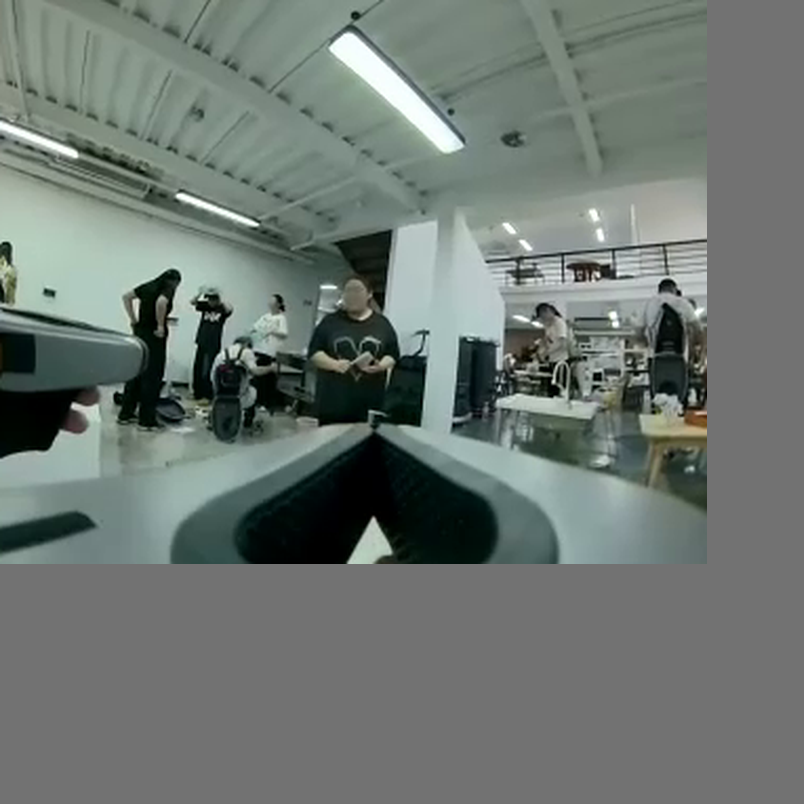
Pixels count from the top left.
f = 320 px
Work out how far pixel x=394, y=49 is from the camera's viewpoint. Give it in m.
I'd estimate 1.48 metres.
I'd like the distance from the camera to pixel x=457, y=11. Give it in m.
Depth: 1.22 metres.
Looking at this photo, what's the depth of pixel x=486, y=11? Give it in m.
Pixel x=486, y=11 sits about 1.19 metres away.
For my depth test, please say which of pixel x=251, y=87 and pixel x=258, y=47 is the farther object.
pixel x=251, y=87
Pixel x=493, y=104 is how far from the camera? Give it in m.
I'd estimate 1.73 metres.
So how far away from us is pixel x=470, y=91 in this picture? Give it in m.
Around 1.68 metres.
